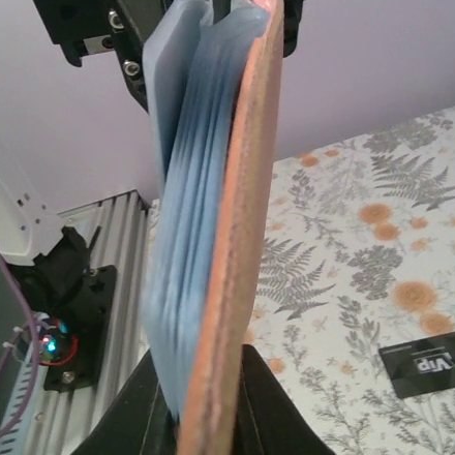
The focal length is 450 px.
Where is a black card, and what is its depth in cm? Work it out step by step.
Pixel: (438, 362)
Edges: (432, 337), (443, 390)
Size in the image = √((443 − 432)² + (390 − 337)²) = 54 px
Physical size ≈ 5.0 cm
Depth = focal length × physical size ÷ size in the image = 450 × 5.0 ÷ 54 = 41.7 cm
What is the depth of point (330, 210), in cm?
61.7
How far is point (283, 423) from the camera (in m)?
0.062
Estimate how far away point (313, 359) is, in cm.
44.7
